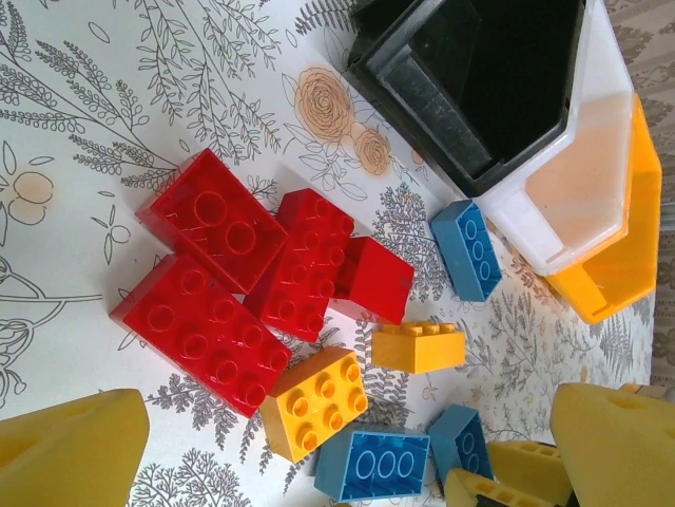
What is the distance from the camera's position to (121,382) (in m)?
0.15

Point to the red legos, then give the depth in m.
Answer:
(306, 264), 0.182 m

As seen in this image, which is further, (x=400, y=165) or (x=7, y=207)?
(x=400, y=165)

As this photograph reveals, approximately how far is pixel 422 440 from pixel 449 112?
182 mm

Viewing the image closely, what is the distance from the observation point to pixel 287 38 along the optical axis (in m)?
0.20

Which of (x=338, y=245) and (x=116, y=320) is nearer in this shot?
(x=116, y=320)

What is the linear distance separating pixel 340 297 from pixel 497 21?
10.72 inches

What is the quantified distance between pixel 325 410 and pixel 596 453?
0.414 ft

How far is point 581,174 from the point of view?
347mm

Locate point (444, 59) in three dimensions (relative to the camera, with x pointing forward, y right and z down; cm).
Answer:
(29.3, 7.4, -13.9)

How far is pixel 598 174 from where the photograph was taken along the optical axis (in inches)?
13.27

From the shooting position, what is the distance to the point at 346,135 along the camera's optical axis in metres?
0.23

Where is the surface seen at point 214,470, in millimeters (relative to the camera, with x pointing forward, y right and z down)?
(170, -53, 90)

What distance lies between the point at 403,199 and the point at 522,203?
3.36 inches

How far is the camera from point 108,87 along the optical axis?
14.9 cm

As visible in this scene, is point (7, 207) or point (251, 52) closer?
point (7, 207)

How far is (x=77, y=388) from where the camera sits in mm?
139

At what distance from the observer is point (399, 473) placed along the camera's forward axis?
214 millimetres
